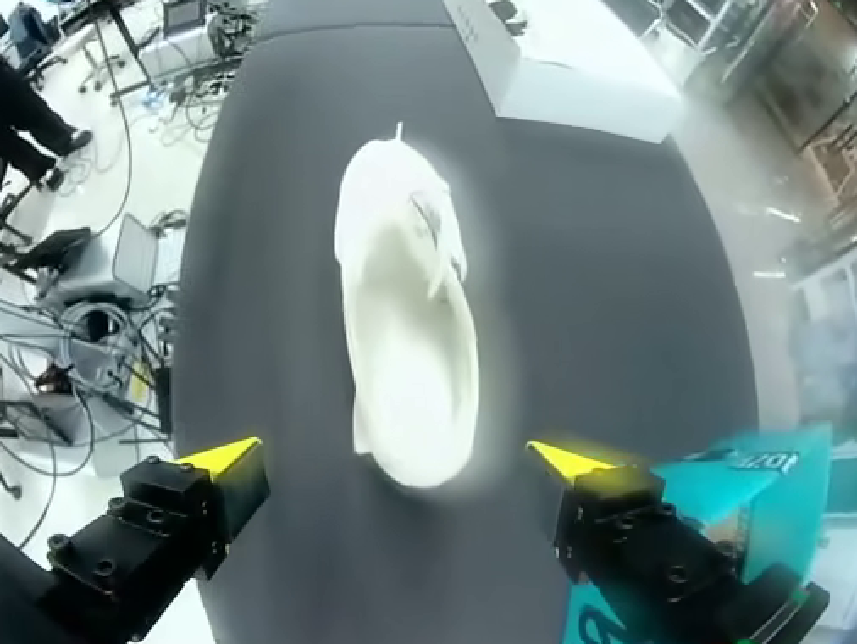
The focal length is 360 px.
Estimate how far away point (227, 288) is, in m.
0.31
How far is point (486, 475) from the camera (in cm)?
27.5
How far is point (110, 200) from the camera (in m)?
1.20
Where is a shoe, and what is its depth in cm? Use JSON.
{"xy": [410, 314], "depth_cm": 22.2}
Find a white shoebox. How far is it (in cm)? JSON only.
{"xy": [563, 60], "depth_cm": 29.3}
